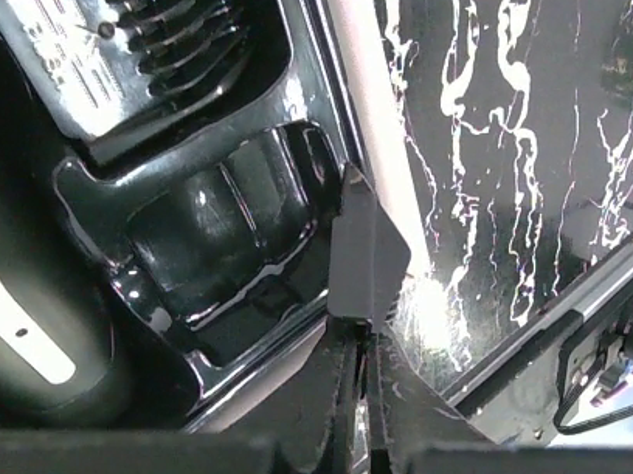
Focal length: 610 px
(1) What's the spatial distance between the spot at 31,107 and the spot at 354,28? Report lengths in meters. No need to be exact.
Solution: 0.07
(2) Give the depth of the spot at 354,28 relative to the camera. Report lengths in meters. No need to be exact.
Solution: 0.14
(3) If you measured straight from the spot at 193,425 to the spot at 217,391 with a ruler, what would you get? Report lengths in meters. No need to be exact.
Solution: 0.01
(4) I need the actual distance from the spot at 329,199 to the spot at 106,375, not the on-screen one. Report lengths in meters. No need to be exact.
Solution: 0.07
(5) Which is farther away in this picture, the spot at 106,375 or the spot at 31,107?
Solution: spot at 106,375
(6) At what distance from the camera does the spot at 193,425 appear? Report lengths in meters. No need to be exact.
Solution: 0.16
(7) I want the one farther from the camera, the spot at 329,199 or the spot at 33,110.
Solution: spot at 329,199
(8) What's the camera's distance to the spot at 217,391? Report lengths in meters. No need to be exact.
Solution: 0.16
